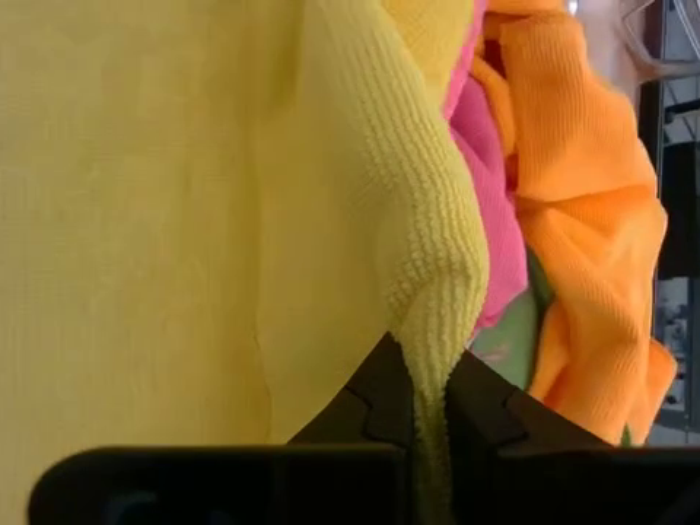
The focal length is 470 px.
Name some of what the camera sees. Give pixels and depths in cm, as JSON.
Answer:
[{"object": "yellow towel", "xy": [433, 315], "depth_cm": 8.4}]

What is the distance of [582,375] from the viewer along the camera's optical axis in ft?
0.804

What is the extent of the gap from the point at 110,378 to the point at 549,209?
0.736 feet

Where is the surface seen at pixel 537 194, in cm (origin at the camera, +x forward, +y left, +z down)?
(24.0, -9.8, -3.5)

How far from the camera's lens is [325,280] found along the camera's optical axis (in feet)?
0.405

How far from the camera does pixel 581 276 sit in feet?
0.801

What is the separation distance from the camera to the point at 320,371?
0.125m

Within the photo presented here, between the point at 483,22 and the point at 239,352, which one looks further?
the point at 483,22

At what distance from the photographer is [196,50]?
154mm

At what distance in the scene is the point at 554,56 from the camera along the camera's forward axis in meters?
0.205

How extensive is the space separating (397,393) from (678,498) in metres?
0.042

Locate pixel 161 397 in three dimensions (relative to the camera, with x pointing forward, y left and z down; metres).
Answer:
(0.144, 0.056, 0.040)

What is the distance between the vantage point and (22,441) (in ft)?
0.403

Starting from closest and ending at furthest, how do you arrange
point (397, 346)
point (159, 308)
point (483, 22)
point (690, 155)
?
point (397, 346) < point (159, 308) < point (483, 22) < point (690, 155)

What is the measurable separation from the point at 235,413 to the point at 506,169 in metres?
0.167

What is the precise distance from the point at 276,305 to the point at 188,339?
1.23 inches

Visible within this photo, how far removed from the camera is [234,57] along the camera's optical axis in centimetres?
16.0

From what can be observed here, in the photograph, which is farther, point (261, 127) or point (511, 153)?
point (511, 153)
